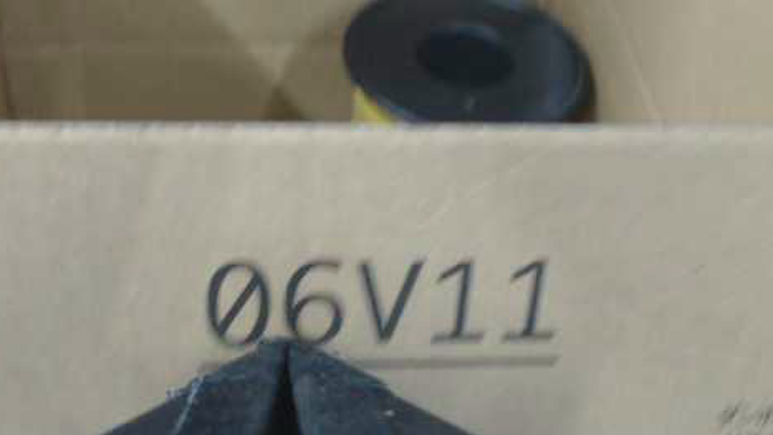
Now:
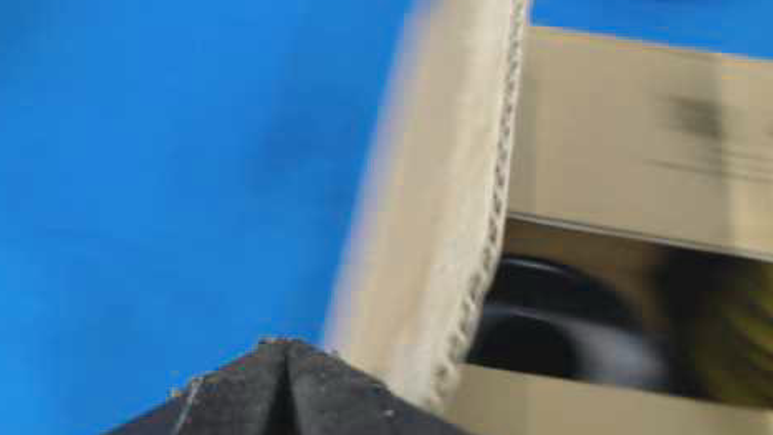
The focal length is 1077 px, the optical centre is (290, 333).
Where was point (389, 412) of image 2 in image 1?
on the gripper
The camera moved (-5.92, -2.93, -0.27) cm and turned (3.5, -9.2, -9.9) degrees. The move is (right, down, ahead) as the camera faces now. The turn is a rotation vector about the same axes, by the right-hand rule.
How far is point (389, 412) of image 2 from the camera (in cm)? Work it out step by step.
In image 1: it moves with the camera, so can't triangulate
Depth by eye ≈ 12.3 cm
